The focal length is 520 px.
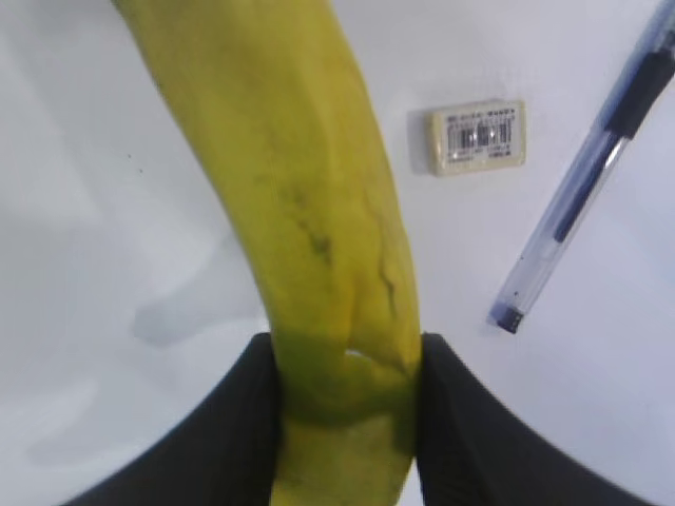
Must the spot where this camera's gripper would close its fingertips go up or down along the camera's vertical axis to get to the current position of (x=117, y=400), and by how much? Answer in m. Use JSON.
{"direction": "down", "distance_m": 0.029}

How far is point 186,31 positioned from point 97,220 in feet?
0.384

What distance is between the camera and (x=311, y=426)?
4.03 inches

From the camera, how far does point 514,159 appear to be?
189 mm

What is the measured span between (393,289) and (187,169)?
106 mm

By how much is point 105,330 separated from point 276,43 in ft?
0.476

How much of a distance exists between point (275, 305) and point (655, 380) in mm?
200

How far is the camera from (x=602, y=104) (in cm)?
18.9

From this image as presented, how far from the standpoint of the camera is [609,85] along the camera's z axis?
187 millimetres

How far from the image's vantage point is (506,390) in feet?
0.701

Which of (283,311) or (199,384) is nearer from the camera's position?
(283,311)

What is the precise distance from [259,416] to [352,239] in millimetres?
34

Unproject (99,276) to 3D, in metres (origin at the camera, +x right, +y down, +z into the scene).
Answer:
(-0.082, 0.014, 0.181)

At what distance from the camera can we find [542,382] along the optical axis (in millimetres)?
215

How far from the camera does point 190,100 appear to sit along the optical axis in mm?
82

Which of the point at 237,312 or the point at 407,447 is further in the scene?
the point at 237,312

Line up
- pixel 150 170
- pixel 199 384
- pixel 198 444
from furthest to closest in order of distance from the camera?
pixel 199 384
pixel 150 170
pixel 198 444

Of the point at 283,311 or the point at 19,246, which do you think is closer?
the point at 283,311

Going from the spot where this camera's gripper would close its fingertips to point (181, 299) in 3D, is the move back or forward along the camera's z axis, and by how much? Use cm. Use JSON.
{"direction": "forward", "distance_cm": 6.6}

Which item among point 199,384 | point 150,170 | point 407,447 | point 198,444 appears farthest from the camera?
point 199,384

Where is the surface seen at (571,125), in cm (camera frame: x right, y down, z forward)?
(8.4, -3.9, 18.9)

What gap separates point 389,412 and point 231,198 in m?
0.051

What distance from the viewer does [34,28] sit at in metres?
0.159

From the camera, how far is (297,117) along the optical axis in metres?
0.081

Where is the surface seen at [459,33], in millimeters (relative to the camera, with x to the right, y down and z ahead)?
(41, -68, 176)

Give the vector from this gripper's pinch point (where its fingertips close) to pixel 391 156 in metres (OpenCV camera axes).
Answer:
(0.017, -0.060, 0.063)

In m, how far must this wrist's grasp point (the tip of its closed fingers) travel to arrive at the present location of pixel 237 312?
0.080
